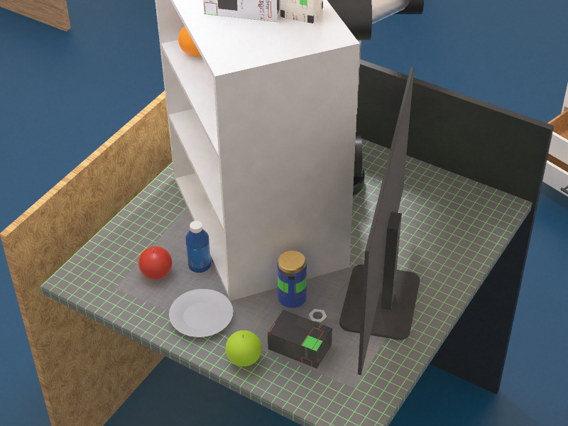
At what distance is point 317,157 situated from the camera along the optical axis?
241.3 cm

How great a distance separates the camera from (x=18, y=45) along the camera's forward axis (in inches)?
192.91

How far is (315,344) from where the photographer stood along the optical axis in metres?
2.44

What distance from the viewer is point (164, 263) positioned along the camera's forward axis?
103.81 inches

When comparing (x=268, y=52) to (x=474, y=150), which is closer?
(x=268, y=52)

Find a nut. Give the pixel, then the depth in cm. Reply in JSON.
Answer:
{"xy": [318, 314], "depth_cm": 257.9}

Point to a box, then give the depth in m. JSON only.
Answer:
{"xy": [299, 339], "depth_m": 2.456}

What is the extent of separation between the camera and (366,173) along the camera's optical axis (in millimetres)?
2965

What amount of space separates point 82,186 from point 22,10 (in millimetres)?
2534

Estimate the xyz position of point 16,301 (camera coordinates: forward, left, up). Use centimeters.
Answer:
(375.8, 93.8, -31.0)

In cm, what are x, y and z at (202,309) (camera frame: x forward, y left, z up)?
(260.0, 19.7, -23.5)

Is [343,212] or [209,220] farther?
[209,220]

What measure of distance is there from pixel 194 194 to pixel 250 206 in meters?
0.48

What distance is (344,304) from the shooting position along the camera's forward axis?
260.1 centimetres

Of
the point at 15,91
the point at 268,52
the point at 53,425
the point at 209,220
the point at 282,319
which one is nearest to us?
the point at 268,52

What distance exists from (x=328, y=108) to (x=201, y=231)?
1.656 ft

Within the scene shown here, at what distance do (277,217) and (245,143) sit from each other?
0.26m

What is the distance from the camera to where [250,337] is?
2.44 m

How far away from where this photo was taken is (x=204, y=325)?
2.56 meters
